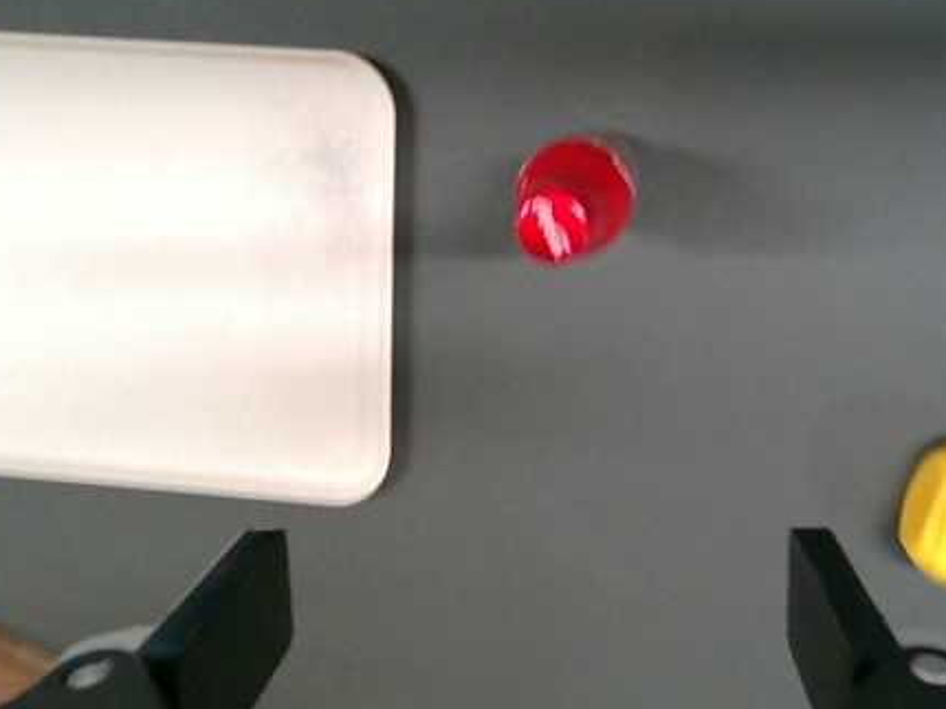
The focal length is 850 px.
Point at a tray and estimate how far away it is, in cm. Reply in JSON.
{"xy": [111, 254], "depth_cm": 49.4}
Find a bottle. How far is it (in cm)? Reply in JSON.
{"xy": [575, 199], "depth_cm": 29.9}
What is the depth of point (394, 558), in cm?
52.1
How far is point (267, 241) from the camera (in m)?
0.487
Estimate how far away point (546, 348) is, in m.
0.491
